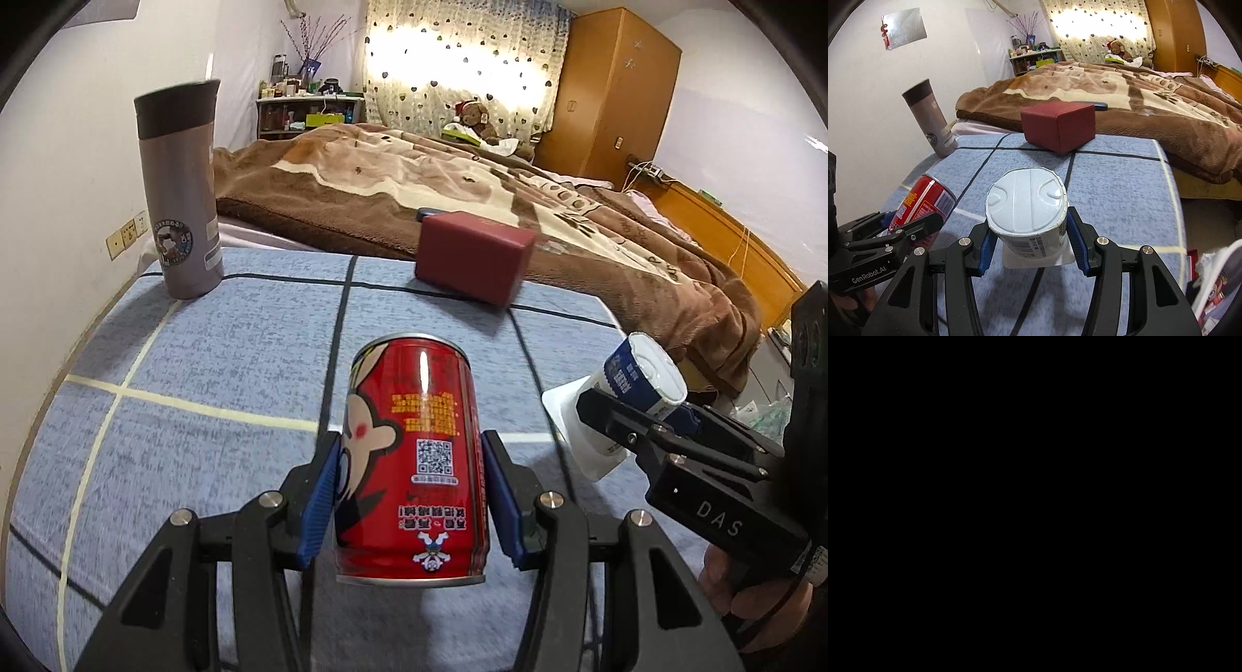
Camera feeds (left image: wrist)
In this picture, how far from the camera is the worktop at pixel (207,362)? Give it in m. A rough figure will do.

That's 0.20 meters.

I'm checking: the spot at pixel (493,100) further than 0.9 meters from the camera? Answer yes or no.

Yes

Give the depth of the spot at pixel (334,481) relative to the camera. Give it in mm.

Around 98 millimeters.

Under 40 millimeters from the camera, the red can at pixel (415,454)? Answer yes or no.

No

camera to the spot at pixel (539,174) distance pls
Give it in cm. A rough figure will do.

134 centimeters or so.

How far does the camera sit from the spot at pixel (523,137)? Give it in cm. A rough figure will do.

Estimated at 194 centimeters.

